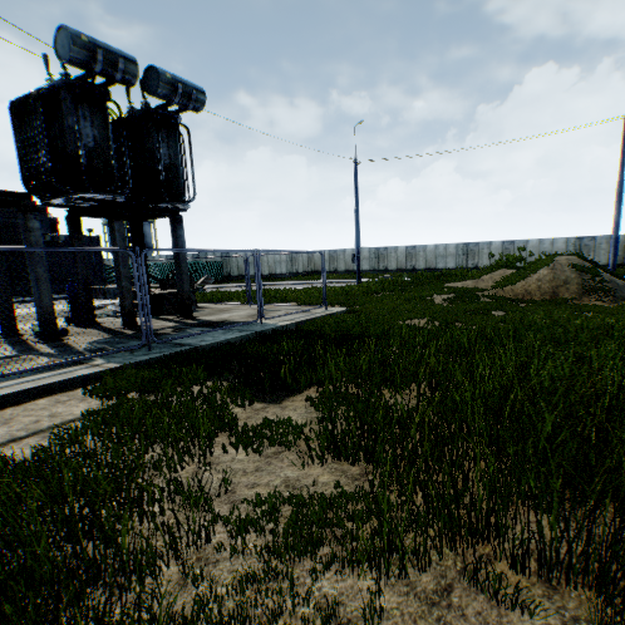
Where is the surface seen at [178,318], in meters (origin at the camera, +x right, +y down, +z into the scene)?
(-4.60, 0.25, 14.29)

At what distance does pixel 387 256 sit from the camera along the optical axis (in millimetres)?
50622

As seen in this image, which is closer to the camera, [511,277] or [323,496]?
[323,496]

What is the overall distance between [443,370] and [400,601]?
12.6ft

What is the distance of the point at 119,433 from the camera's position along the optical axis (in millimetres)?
4463

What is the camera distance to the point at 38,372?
7518mm

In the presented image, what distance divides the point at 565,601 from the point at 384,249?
5015cm

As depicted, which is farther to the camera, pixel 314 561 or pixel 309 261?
pixel 309 261

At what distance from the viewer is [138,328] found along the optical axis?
12.6 m

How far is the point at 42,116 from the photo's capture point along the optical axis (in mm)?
11243

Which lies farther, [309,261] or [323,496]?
[309,261]

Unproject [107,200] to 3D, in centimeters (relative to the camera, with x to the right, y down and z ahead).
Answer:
(-595, -322, 1243)

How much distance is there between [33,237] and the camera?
10456 millimetres

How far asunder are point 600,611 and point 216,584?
2140mm

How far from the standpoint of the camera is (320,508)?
9.45 ft

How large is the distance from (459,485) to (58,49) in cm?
1328

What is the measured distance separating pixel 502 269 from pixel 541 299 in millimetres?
3347

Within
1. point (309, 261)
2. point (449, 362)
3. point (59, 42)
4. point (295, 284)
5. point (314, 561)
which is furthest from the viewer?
point (309, 261)

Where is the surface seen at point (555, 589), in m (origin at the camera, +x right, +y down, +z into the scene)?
(1.43, 1.63, 2.16)

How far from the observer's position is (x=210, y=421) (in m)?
4.90

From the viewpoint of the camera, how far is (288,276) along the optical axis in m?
49.3

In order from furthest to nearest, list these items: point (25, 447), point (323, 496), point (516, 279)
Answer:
point (516, 279) > point (25, 447) > point (323, 496)

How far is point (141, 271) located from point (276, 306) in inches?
341
